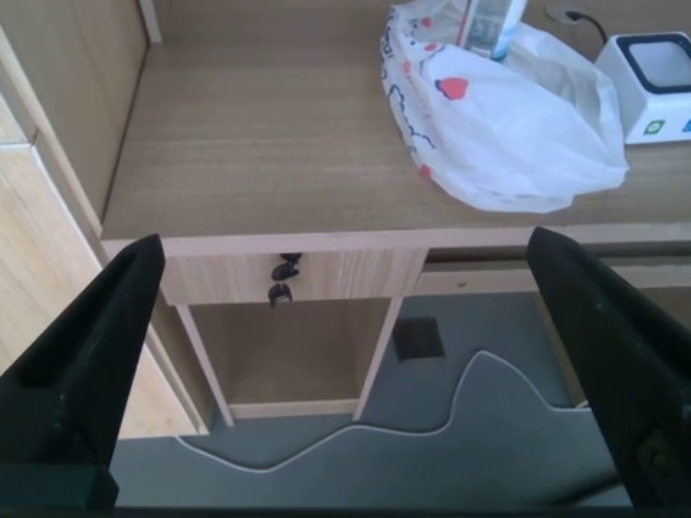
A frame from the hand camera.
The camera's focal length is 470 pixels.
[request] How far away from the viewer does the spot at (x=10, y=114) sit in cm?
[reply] 30.8 centimeters.
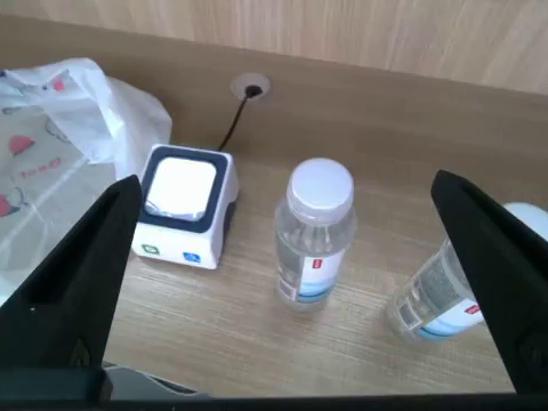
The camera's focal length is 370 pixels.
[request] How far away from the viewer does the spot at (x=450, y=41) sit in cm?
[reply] 50.6 centimeters.
